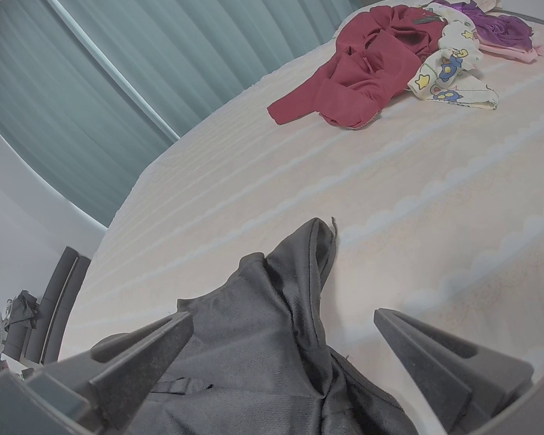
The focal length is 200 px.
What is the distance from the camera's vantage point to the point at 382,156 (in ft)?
0.653

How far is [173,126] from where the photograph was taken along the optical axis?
1381mm

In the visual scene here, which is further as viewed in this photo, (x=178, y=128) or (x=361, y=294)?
(x=178, y=128)

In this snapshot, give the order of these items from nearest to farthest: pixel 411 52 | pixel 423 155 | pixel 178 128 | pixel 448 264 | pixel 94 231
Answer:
pixel 448 264
pixel 423 155
pixel 411 52
pixel 178 128
pixel 94 231

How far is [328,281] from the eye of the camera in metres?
0.157

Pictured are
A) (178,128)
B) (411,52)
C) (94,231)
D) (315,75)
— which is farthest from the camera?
(94,231)

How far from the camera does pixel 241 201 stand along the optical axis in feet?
0.987

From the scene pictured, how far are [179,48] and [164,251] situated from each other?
4.596ft

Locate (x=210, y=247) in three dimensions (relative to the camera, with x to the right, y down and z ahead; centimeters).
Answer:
(-8.6, 4.2, 27.3)

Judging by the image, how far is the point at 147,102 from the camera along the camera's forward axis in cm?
121.0

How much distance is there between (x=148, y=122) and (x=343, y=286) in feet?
5.737

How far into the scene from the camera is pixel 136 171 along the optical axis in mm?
1606

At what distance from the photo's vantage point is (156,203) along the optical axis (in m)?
0.567

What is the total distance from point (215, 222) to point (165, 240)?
149mm

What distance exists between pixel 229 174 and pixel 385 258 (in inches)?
12.62

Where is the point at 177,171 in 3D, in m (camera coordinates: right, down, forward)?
(-0.335, -0.162, 0.657)

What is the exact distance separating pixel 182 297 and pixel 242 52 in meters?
1.462

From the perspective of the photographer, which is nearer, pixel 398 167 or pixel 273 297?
pixel 273 297

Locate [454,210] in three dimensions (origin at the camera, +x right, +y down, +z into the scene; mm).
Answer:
(148, -5, 125)

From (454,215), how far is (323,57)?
78.3cm

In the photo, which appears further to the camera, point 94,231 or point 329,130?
point 94,231

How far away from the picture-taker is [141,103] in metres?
1.198

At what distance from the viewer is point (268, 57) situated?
111.8cm
